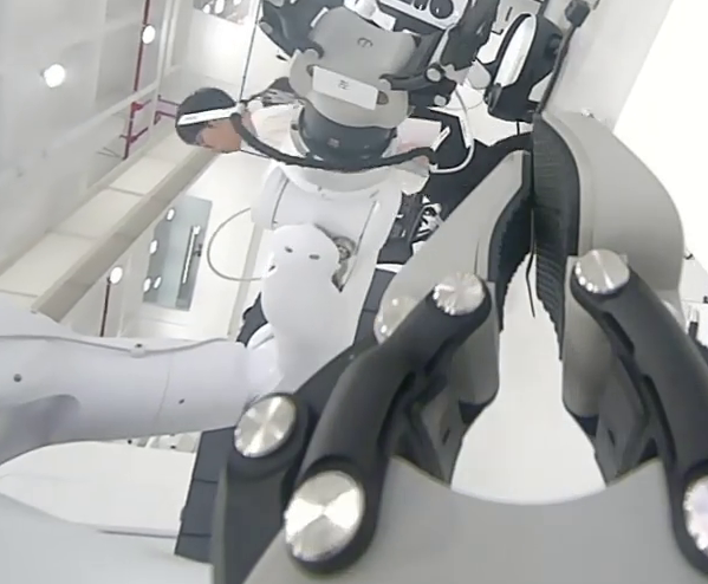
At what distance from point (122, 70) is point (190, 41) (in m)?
0.823

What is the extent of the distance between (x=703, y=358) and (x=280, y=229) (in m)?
0.392

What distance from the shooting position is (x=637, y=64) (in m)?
1.881

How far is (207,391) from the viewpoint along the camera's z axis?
24.13 inches

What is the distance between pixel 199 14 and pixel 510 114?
5697 millimetres

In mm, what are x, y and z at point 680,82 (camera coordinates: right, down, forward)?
(363, -228, 495)

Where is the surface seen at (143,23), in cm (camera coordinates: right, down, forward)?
(-254.8, -336.8, 706.7)

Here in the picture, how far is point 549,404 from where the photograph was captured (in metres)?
2.213

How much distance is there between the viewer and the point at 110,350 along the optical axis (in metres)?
0.599

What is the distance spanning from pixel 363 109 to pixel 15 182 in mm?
7156

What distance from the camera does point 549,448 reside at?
2.146m

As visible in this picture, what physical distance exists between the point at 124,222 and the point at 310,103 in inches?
268.29

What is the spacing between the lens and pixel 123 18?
686.3 cm

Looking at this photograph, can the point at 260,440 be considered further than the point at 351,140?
No

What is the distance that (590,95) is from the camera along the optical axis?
2330mm

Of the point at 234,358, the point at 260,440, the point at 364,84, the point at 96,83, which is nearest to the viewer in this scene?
the point at 260,440

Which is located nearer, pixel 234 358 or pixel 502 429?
pixel 234 358

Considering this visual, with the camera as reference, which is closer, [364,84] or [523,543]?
[523,543]

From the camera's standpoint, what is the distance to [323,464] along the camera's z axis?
0.076m

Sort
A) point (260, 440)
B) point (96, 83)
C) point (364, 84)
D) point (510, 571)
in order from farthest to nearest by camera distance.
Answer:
point (96, 83) > point (364, 84) > point (260, 440) > point (510, 571)

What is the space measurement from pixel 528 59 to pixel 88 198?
5.689 meters

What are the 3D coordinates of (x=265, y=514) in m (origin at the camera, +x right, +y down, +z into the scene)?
(-0.008, 0.025, 0.079)

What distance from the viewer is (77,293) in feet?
21.201
